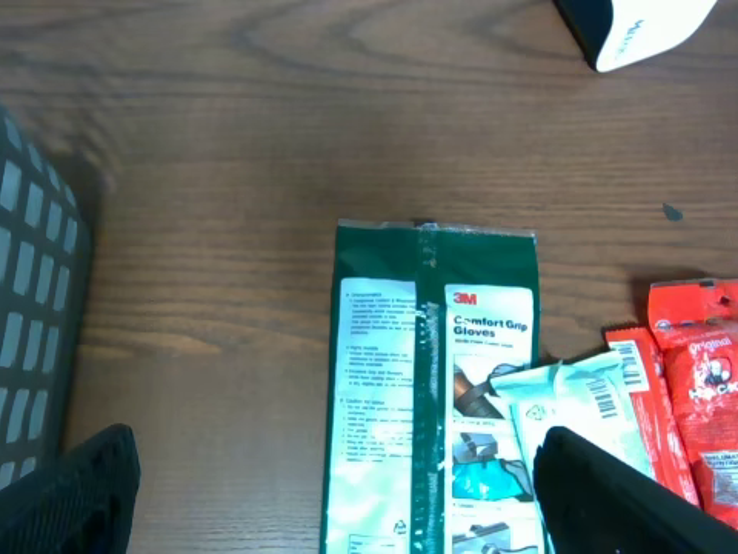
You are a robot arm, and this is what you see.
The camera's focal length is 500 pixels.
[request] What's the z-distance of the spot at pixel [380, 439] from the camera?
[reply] The camera is 31.2 centimetres from the spot at pixel [380, 439].
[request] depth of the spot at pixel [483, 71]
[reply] The camera is 40.0 centimetres from the spot at pixel [483, 71].
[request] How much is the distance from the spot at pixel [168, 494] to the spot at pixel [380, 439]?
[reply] Approximately 13.9 centimetres.
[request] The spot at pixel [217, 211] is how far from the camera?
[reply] 35.8 centimetres.
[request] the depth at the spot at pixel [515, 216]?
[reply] Maybe 36.8 centimetres.
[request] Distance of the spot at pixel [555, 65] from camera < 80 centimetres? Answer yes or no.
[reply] Yes
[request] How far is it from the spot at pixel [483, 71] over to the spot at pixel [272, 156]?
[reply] Best guess: 18.0 centimetres.
